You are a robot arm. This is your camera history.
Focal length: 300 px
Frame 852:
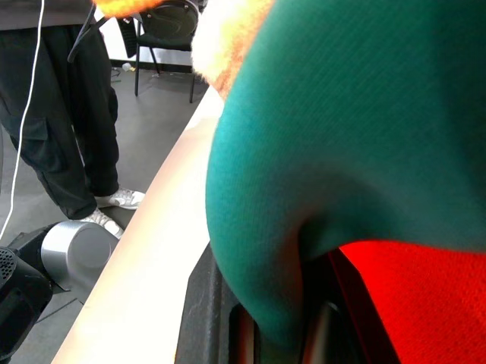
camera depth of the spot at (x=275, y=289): 6 cm
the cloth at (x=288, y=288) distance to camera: 6 cm
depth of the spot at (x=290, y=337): 7 cm
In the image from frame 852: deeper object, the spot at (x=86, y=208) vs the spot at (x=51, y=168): the spot at (x=86, y=208)
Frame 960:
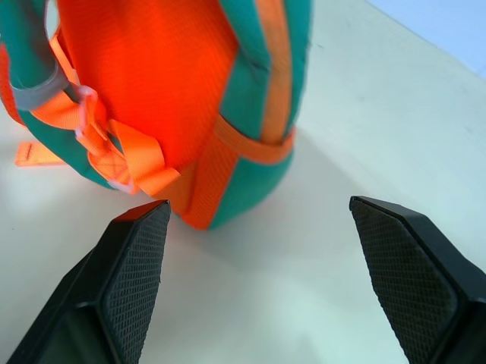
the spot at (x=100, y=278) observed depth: 6 cm
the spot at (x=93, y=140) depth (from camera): 17 cm
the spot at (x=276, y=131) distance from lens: 13 cm
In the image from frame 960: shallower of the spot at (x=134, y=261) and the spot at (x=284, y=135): the spot at (x=134, y=261)
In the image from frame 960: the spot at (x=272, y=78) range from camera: 11 cm
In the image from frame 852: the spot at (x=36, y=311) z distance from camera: 29 cm
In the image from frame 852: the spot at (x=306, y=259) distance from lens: 7 cm
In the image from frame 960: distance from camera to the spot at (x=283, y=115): 13 cm
